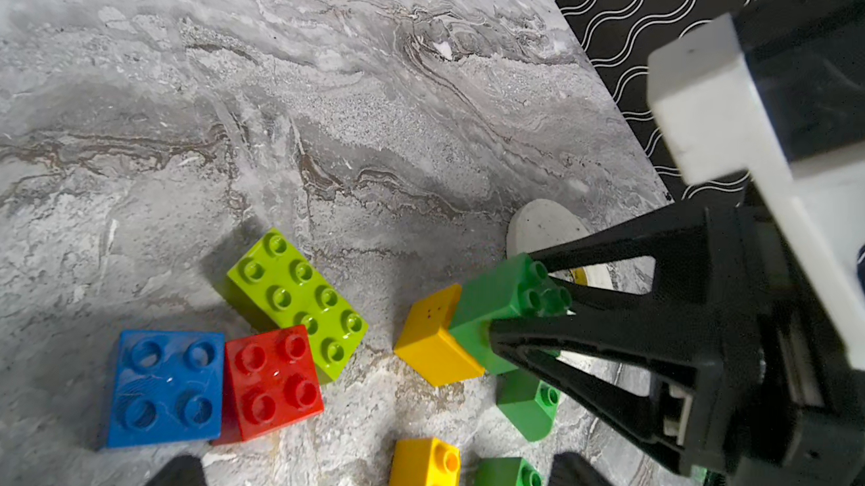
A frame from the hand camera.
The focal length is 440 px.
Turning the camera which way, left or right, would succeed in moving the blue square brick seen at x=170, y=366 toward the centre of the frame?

Left.

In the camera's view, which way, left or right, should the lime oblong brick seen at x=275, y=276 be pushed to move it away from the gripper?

Left.

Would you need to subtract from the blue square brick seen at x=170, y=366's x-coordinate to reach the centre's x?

No.

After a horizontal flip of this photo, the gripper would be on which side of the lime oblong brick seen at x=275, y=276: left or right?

Left.

